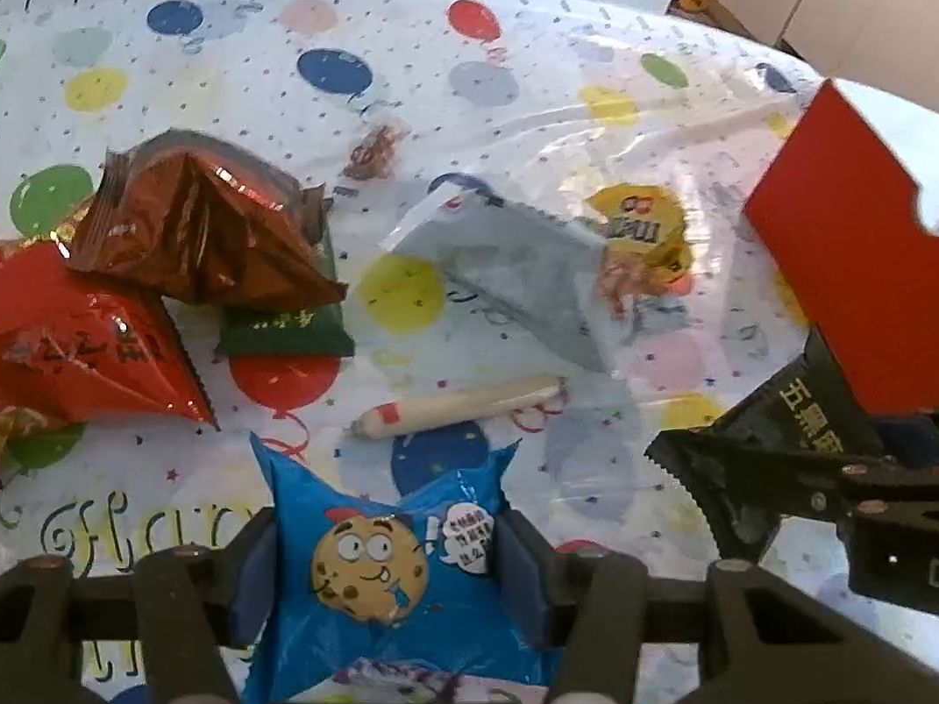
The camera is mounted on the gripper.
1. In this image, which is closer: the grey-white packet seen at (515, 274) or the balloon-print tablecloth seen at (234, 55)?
Looks like the grey-white packet.
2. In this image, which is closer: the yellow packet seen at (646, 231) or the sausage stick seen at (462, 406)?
Looks like the sausage stick.
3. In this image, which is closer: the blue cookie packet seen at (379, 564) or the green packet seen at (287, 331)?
Looks like the blue cookie packet.
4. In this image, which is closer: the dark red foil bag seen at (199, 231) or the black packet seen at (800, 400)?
Looks like the black packet.
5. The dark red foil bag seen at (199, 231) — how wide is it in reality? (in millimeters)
It measures about 57 millimeters.
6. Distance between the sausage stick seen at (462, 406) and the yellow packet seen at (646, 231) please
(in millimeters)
About 126 millimeters, straight-line.
